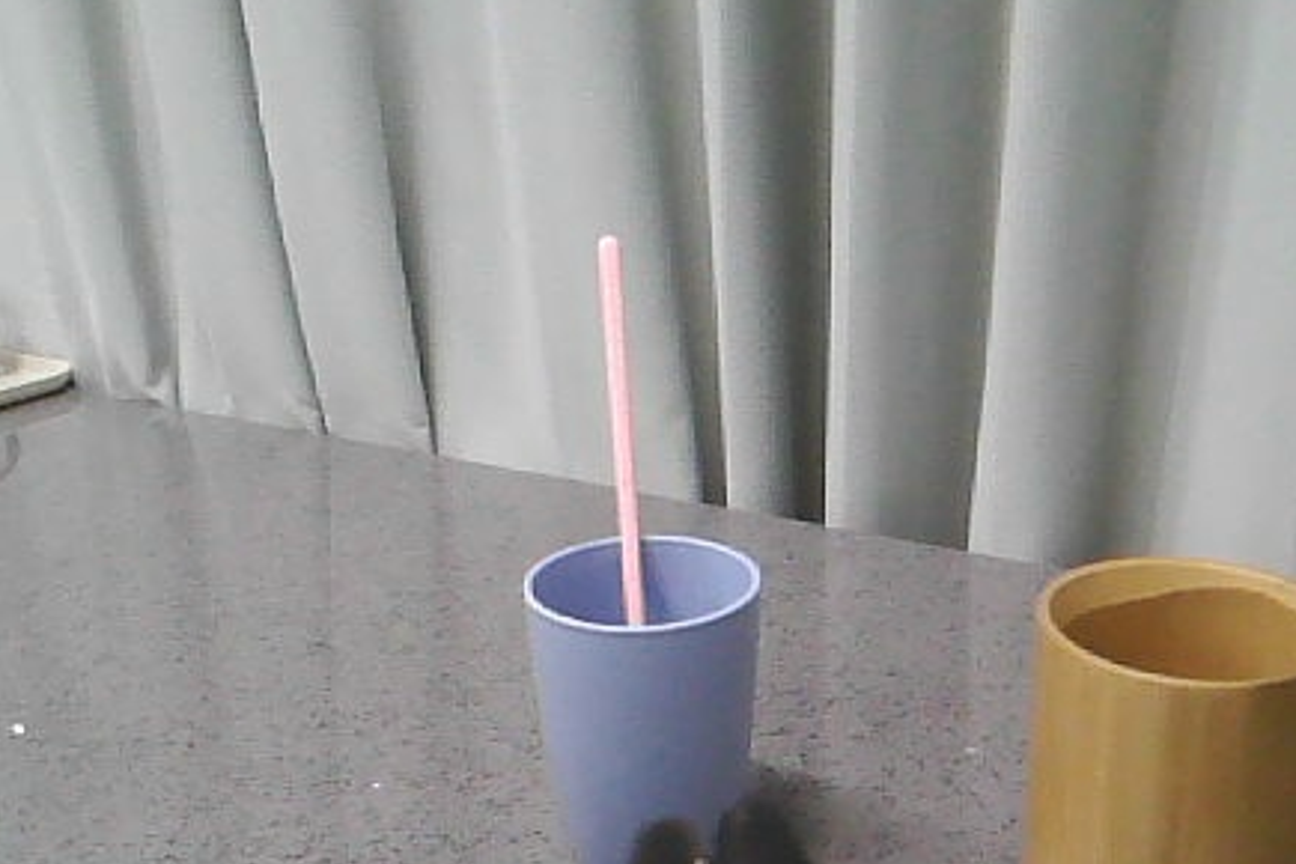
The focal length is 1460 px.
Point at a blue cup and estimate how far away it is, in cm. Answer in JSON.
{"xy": [642, 704], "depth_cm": 45.0}
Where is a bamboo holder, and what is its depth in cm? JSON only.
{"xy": [1237, 788], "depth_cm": 35.5}
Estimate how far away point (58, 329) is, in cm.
110.9
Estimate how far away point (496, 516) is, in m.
0.833
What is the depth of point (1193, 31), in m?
0.672
